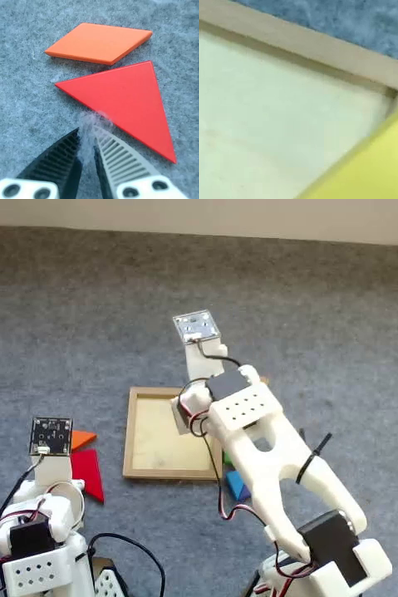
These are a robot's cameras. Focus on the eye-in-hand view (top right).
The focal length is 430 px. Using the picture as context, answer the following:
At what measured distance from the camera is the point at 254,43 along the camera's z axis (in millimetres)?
163

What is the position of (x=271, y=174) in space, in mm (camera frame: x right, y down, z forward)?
(-11, 29, 167)

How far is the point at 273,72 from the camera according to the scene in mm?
167

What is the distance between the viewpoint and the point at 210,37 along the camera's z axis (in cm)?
16.7

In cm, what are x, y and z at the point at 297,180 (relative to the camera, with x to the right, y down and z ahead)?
(0.0, 3.1, 16.7)

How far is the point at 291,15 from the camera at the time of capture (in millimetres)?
168

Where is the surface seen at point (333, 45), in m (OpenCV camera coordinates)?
(0.012, -0.019, 0.159)

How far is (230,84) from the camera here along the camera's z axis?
16.7cm

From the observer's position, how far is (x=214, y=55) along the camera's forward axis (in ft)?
0.549

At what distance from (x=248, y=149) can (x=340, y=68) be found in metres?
0.047

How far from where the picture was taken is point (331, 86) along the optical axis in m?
0.166

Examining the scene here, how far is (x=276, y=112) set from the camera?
16.7cm

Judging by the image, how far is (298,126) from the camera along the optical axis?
0.166m
